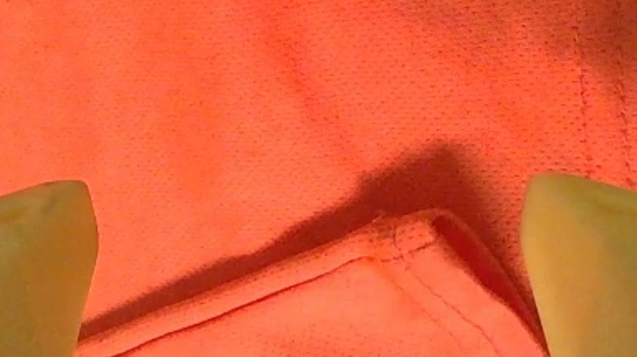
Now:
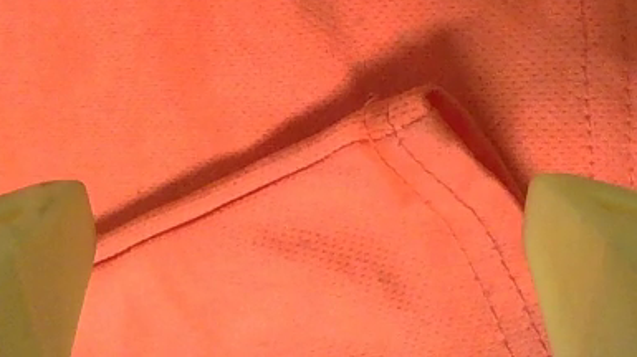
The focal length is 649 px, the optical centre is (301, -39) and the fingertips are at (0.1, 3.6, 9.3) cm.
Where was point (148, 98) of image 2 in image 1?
[157, 195]
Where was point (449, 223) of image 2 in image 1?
[457, 339]
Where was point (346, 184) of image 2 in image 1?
[355, 297]
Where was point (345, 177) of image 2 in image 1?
[354, 291]
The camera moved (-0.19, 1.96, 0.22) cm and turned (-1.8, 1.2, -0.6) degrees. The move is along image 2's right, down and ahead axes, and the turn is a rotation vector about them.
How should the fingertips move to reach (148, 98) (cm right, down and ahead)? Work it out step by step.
Same point in image 1: (157, 195)
Lens distortion: small
Without the rotation = (157, 195) rotated by (1.8, -1.2, 0.6) degrees = (142, 172)
Parallax in y = 172 - 98 = 74 px
Pixels from centre = 172 - (-39) = 211 px
Depth = (focal length * move down - pixels from centre * move ahead) / parallax = (649 * 1.96 - 211 * 0.22) / 74 = (1272.04 - 46.42) / 74 = 1225.62 / 74 = 16.6 cm
Right of the camera = (x - centre x) * depth / focal length = (148 - 301) * 16.6 / 649 = -3.9 cm
Down from the camera = (y - centre y) * depth / focal length = (98 - (-39)) * 16.6 / 649 = 3.5 cm
Offset = (right, down, depth) - fingertips = (-3.9, 3.5, 16.6) - (0.1, 3.6, 9.3) = (-4.0, -0.1, 7.3) cm
Is that point where the fingertips would close? no
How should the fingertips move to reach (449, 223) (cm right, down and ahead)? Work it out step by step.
Same point in image 1: (457, 339)
Lens distortion: small
Without the rotation = (457, 339) rotated by (1.8, -1.2, 0.6) degrees = (436, 312)
Parallax in y = 312 - 223 = 89 px
Pixels from centre = 312 - (-39) = 351 px
Depth = (focal length * move down - pixels from centre * move ahead) / parallax = (649 * 1.96 - 351 * 0.22) / 89 = (1272.04 - 77.22) / 89 = 1194.82 / 89 = 13.4 cm
Right of the camera = (x - centre x) * depth / focal length = (449 - 301) * 13.4 / 649 = 3.1 cm
Down from the camera = (y - centre y) * depth / focal length = (223 - (-39)) * 13.4 / 649 = 5.4 cm
Offset = (right, down, depth) - fingertips = (3.1, 5.4, 13.4) - (0.1, 3.6, 9.3) = (3.0, 1.8, 4.1) cm
Is that point where the fingertips would close? no
